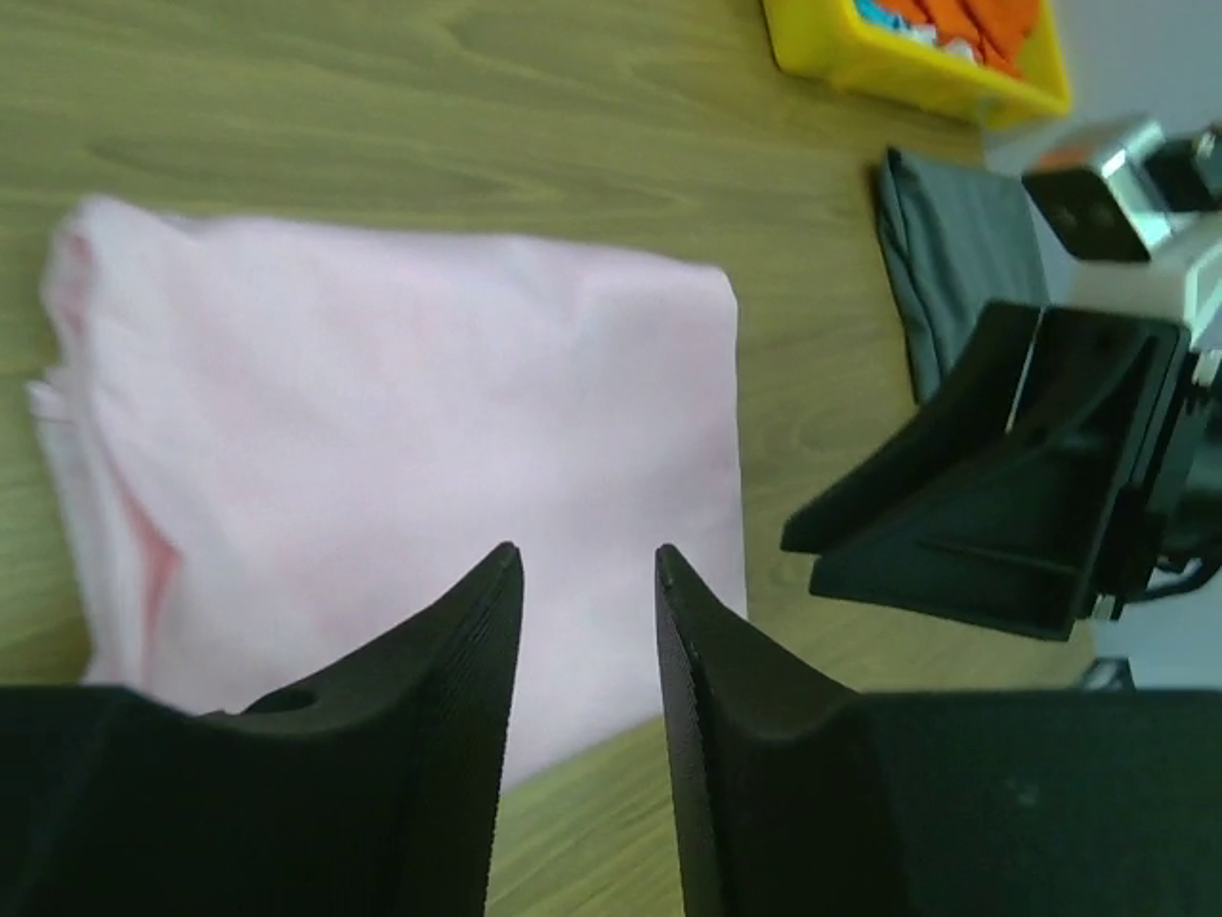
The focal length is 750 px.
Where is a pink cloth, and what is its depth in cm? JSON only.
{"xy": [298, 419], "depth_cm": 23.1}
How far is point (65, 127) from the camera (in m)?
0.23
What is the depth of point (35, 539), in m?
0.21
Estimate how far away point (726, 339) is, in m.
0.36
